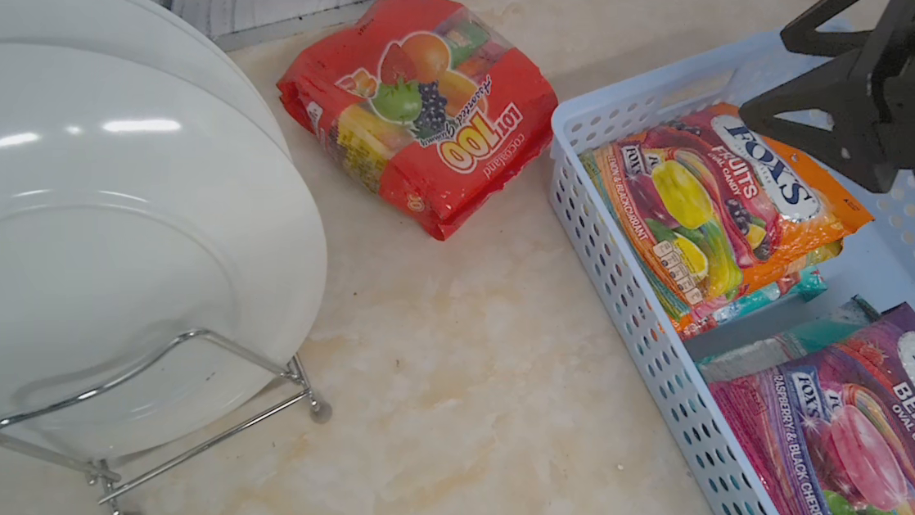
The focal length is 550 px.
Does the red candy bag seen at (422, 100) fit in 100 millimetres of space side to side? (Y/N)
N
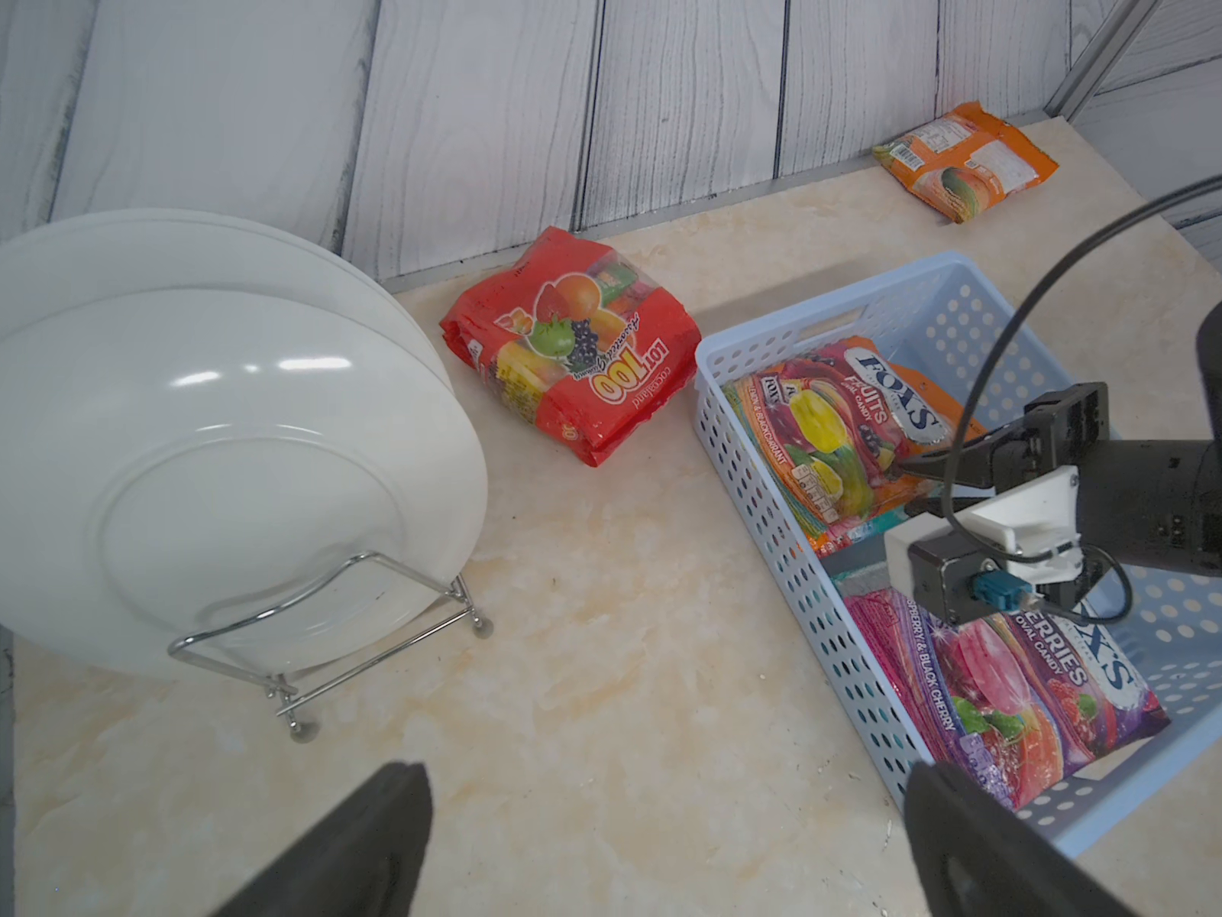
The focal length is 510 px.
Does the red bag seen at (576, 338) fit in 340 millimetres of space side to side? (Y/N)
Y
